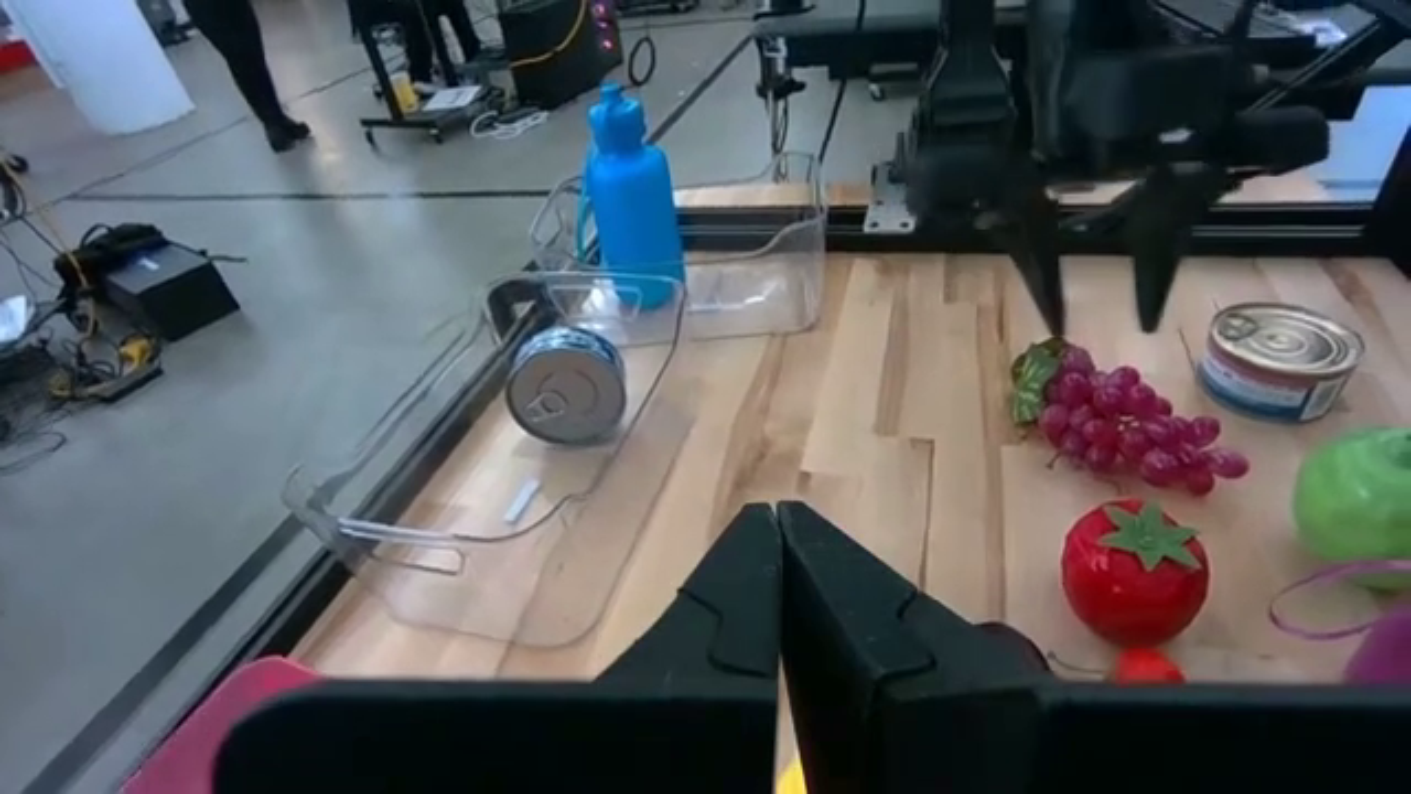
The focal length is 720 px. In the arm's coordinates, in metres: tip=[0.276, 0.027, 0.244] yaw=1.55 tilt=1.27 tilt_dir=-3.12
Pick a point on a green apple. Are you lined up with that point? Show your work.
Green apple: at (1354, 473)
Where the gripper would land if lowered vertically: below the picture
Gap right in the picture: about 0.290 m
Gap up in the picture: about 0.188 m
Picture right, in the arm's axes = (cos(yaw), sin(yaw)) = (cos(1.55), sin(1.55)) = (0.021, 1.000)
Picture up, in the arm's axes = (-sin(yaw), cos(yaw)) = (-1.000, 0.021)
Move = gap right * picture right + gap up * picture up = 0.290 * (0.021, 1.000) + 0.188 * (-1.000, 0.021) = (-0.182, 0.294) m
New position = tip + move = (0.276, 0.027) + (-0.182, 0.294) = (0.094, 0.321) m
Length of the move = sqrt((-0.182)^2 + 0.294^2) = 0.346 m
Lined up (within 0.02 m)? 0.346 >= 0.02, so no
